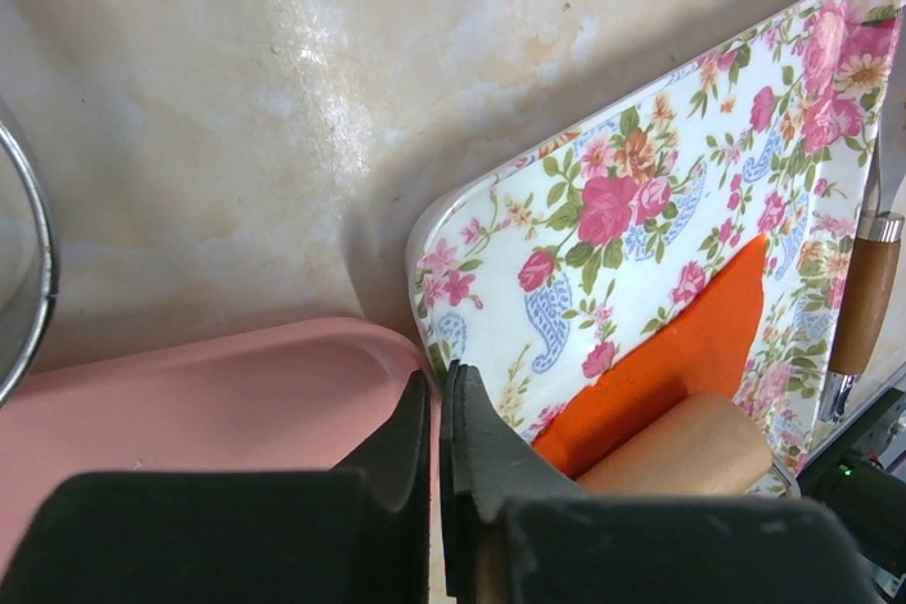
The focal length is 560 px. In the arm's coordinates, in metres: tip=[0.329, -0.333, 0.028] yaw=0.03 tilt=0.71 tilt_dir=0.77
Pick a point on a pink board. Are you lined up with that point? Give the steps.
Pink board: pixel (267, 399)
Where the gripper would land, going straight down: (430, 367)
Offset right in the picture ~ -0.044 m
Offset up in the picture ~ 0.002 m
Picture right, in the arm's axes = (cos(yaw), sin(yaw)) = (cos(0.03), sin(0.03)) = (1.000, 0.030)
Picture up, in the arm's axes = (-sin(yaw), cos(yaw)) = (-0.030, 1.000)
Move = offset right * picture right + offset up * picture up = -0.044 * (1.000, 0.030) + 0.002 * (-0.030, 1.000) = (-0.044, 0.001) m
Target = tip + move = (0.329, -0.333) + (-0.044, 0.001) = (0.285, -0.332) m
Length of the move = sqrt((-0.044)**2 + 0.001**2) = 0.044 m
Lined up (within 0.02 m)? 0.044 >= 0.02, so no
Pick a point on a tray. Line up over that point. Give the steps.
Tray: pixel (571, 249)
Where the gripper would land, going straight down: (430, 367)
Offset right in the picture ~ 0.053 m
Offset up in the picture ~ 0.024 m
Picture right, in the arm's axes = (cos(yaw), sin(yaw)) = (cos(0.03), sin(0.03)) = (1.000, 0.030)
Picture up, in the arm's axes = (-sin(yaw), cos(yaw)) = (-0.030, 1.000)
Move = offset right * picture right + offset up * picture up = 0.053 * (1.000, 0.030) + 0.024 * (-0.030, 1.000) = (0.052, 0.026) m
Target = tip + move = (0.329, -0.333) + (0.052, 0.026) = (0.381, -0.307) m
Length of the move = sqrt(0.052**2 + 0.026**2) = 0.058 m
Lined up before the move (within 0.02 m)? 0.058 >= 0.02, so no
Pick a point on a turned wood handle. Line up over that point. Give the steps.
Turned wood handle: pixel (870, 279)
Where the gripper would land, going straight down: (430, 367)
Offset right in the picture ~ 0.263 m
Offset up in the picture ~ -0.024 m, after correcting for the viewing angle (in raw pixels, the point is above the landing spot)
Picture right, in the arm's axes = (cos(yaw), sin(yaw)) = (cos(0.03), sin(0.03)) = (1.000, 0.030)
Picture up, in the arm's axes = (-sin(yaw), cos(yaw)) = (-0.030, 1.000)
Move = offset right * picture right + offset up * picture up = 0.263 * (1.000, 0.030) + (-0.024) * (-0.030, 1.000) = (0.264, -0.016) m
Target = tip + move = (0.329, -0.333) + (0.264, -0.016) = (0.593, -0.349) m
Length of the move = sqrt(0.264**2 + (-0.016)**2) = 0.264 m
Lined up before the move (within 0.02 m)? 0.264 >= 0.02, so no
